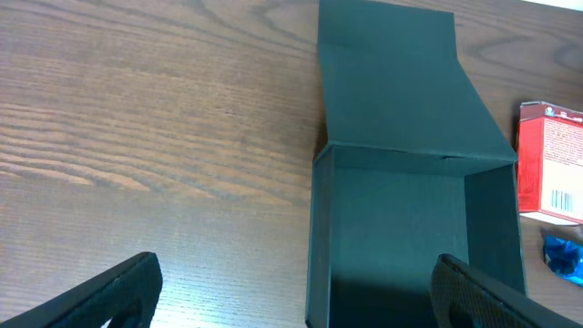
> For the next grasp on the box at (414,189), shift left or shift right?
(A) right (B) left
(A)
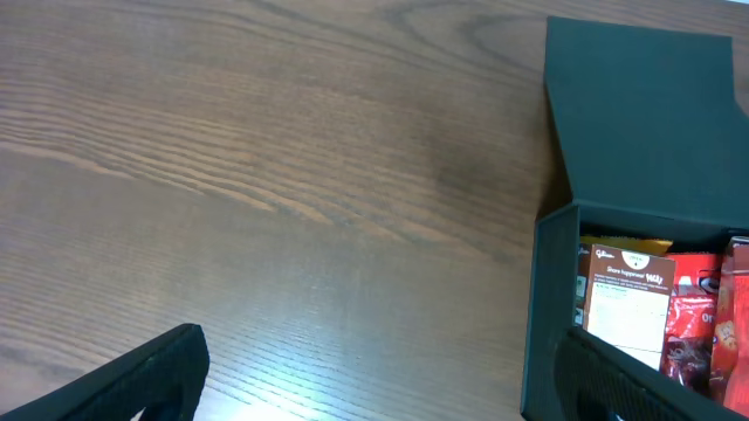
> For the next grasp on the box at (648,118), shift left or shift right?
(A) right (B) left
(A)
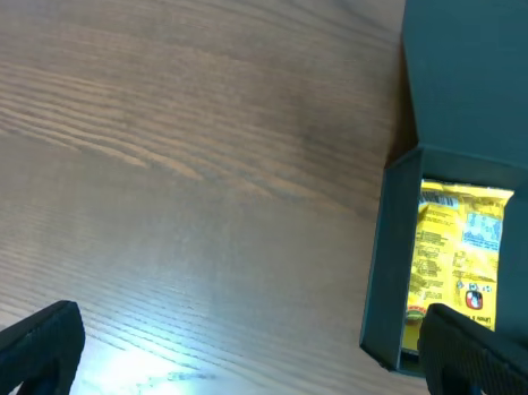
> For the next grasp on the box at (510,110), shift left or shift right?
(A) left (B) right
(B)
